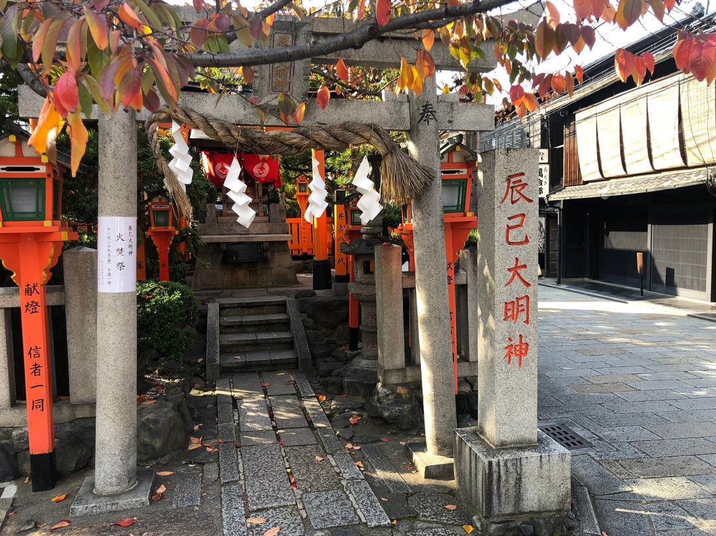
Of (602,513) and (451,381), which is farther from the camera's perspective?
(451,381)

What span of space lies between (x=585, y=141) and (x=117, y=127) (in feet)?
60.6

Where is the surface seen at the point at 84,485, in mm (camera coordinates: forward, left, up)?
(4988, 2618, -2079)

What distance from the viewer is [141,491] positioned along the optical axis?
4.89 metres

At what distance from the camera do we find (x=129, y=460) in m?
4.90

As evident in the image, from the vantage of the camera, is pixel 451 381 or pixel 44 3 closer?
pixel 44 3

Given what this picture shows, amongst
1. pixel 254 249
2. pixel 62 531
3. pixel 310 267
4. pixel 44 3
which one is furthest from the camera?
pixel 310 267

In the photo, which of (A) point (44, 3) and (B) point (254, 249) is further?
(B) point (254, 249)

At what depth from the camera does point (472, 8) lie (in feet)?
11.4

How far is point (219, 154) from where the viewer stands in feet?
37.8

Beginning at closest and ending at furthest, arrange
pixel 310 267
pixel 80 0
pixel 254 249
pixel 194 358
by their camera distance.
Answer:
pixel 80 0
pixel 194 358
pixel 254 249
pixel 310 267

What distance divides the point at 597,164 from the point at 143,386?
17345mm

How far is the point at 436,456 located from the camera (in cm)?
557

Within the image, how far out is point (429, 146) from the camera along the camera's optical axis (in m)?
5.62

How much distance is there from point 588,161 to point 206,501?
18.6m

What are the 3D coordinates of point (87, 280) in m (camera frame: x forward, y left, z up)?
(5.59, 2.90, -0.13)

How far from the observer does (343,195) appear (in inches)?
496

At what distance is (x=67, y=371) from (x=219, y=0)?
15.1 feet

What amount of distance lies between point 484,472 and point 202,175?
856cm

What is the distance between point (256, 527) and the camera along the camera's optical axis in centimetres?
449

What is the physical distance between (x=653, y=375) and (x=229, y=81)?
8.15m

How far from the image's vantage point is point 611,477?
536 centimetres

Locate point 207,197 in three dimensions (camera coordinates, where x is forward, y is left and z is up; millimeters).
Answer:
(11484, 3310, 1556)
